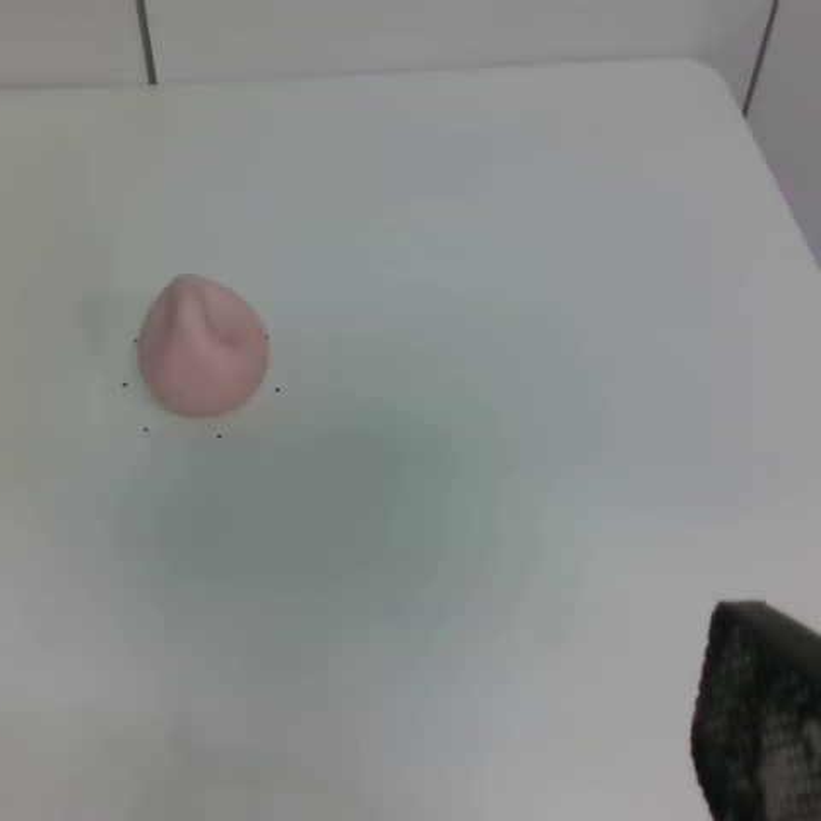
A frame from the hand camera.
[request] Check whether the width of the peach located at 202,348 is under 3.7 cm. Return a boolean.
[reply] False
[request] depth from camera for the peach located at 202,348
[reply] 478 mm.
